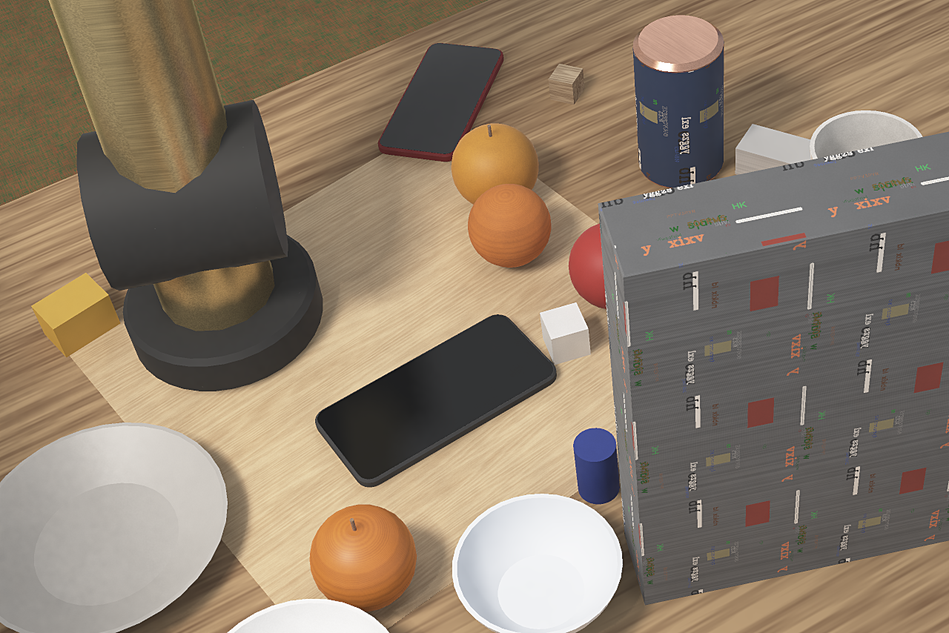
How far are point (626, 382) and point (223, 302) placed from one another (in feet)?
1.245

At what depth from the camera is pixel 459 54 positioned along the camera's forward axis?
131.6 centimetres

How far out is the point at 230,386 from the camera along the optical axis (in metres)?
1.085

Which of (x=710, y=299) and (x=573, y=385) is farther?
(x=573, y=385)

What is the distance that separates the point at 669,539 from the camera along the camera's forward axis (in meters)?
0.885

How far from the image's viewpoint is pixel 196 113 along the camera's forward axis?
0.971 meters

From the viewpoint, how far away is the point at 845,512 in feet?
2.937

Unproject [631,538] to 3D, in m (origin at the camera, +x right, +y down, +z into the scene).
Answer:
(0.096, 0.136, 0.931)

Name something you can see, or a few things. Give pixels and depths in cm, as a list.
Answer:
- bowl [537,565]: 95.5 cm
- ball [509,225]: 109.8 cm

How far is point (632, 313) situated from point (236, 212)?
0.354 m

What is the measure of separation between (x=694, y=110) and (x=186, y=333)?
404 mm

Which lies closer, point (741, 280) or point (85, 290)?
point (741, 280)

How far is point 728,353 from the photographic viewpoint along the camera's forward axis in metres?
0.775

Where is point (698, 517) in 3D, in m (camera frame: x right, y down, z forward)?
(0.129, 0.116, 0.874)

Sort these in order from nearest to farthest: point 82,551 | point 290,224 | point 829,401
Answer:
point 829,401 < point 82,551 < point 290,224

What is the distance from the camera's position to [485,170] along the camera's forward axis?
1.144 metres

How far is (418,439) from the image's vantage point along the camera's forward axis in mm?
1030

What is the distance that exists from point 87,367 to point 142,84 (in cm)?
27.1
